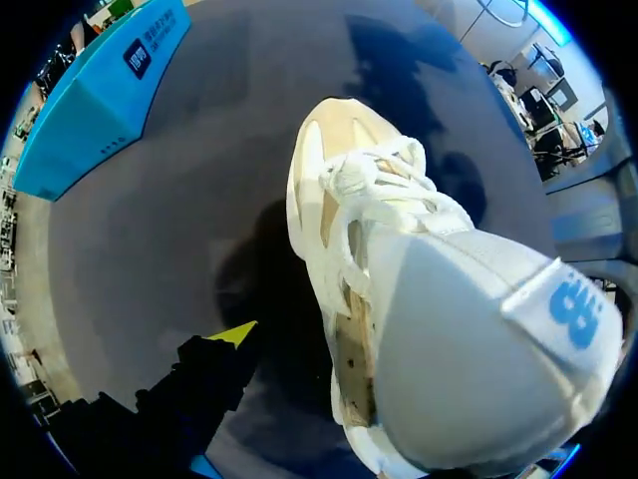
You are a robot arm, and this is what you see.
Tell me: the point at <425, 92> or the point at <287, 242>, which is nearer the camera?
The point at <287, 242>.
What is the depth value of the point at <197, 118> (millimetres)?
About 174 mm.
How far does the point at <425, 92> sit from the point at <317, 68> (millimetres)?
About 144 mm.
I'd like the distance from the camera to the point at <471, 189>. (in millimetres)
About 189 mm.
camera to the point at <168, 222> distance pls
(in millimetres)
About 163 mm.
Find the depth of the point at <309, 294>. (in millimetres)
About 167 mm.
